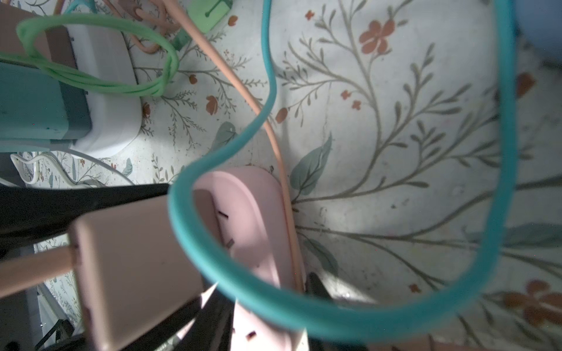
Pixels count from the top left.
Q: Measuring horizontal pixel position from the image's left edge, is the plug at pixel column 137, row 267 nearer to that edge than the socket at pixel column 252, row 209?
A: Yes
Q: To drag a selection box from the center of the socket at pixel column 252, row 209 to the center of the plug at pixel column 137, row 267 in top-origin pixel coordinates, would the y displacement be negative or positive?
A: Positive
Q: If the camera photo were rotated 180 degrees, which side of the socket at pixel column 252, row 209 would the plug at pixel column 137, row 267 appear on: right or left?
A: Right
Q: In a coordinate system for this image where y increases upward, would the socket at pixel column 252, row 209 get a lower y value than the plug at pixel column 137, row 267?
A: No
